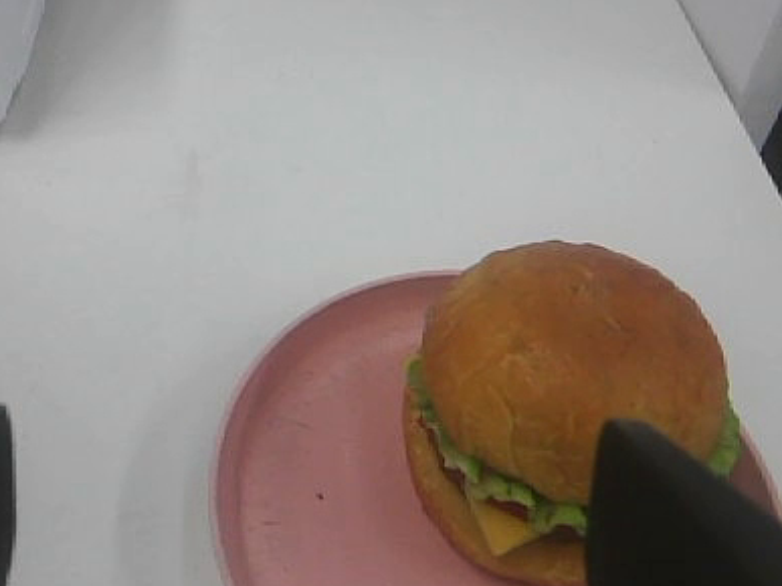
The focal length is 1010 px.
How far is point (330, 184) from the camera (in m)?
0.512
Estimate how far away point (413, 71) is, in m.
0.579
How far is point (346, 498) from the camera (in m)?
0.384
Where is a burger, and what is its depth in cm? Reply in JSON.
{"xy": [558, 338], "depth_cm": 32.2}
